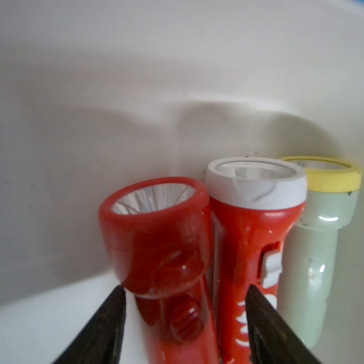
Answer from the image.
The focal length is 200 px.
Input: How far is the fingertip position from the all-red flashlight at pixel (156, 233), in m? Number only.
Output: 0.042
